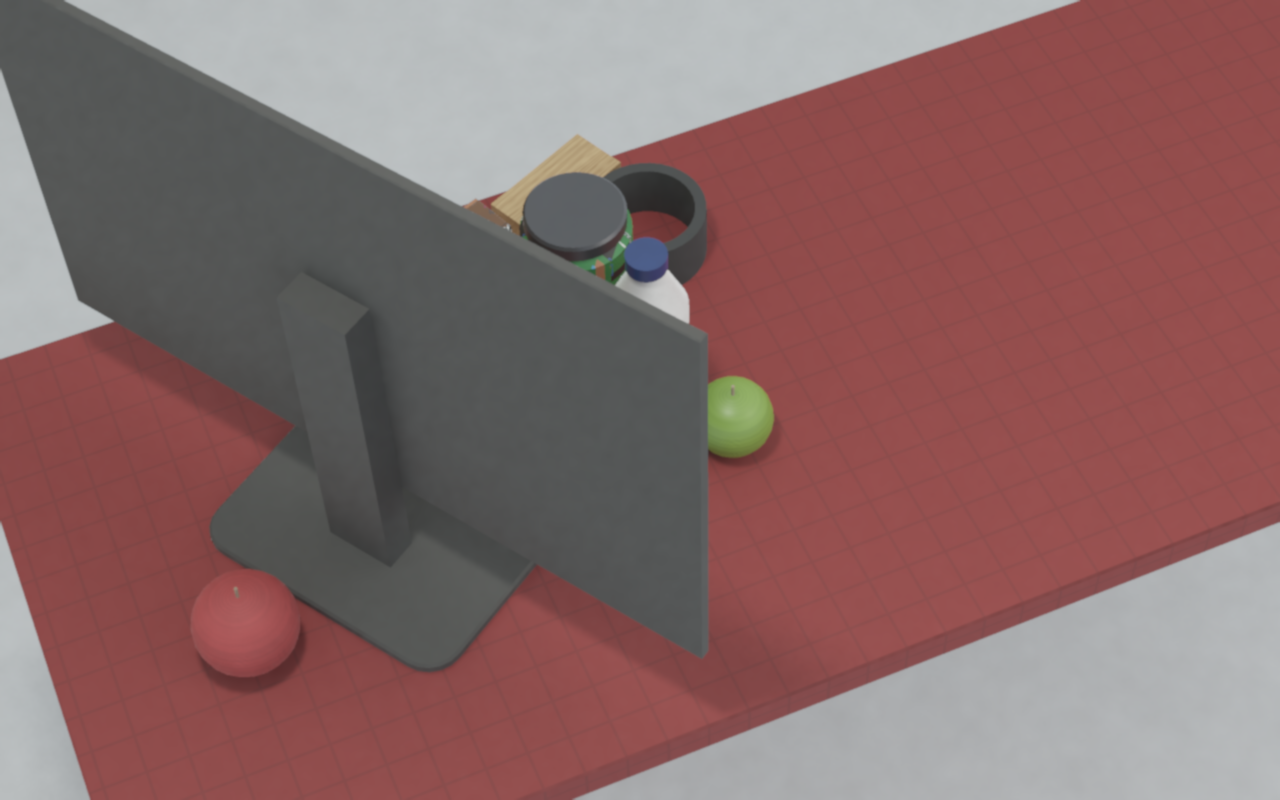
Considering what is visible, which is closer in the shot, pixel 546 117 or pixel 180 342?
pixel 180 342

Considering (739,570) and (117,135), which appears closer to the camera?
(117,135)

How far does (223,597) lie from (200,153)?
0.319m

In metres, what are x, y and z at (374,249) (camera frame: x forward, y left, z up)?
(1.479, 0.161, 0.091)

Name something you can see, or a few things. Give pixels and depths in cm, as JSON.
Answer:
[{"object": "monitor", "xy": [373, 353], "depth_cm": 156.7}]

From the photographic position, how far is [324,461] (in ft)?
5.503

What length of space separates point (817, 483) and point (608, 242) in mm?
234

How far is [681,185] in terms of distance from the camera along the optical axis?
1.903m

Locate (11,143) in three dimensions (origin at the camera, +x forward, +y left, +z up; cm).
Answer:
(300.7, 77.5, 31.6)

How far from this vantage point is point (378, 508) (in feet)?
5.510

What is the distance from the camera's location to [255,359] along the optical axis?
1.692m

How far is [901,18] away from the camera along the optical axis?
3.098 meters

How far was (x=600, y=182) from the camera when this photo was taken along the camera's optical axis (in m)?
1.783

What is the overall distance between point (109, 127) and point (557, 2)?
1.609m

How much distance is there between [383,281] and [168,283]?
25.2 centimetres

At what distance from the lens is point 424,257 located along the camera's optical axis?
145.0cm

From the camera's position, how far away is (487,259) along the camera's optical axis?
1.407m

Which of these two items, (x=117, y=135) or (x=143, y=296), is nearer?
(x=117, y=135)
